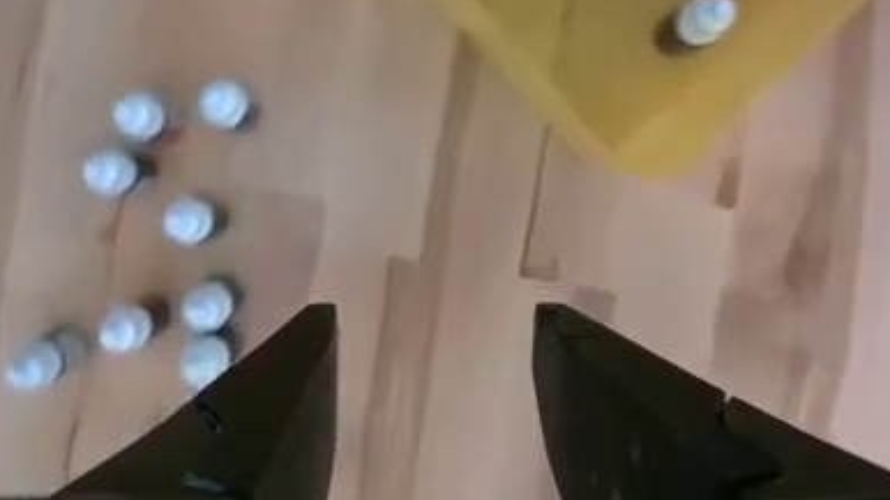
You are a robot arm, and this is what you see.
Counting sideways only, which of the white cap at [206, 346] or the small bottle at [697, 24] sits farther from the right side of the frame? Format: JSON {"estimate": "the white cap"}
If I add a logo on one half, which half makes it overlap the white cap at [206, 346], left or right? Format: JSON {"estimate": "left"}
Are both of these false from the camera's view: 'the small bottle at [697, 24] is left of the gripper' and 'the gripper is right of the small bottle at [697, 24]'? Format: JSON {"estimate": "yes"}
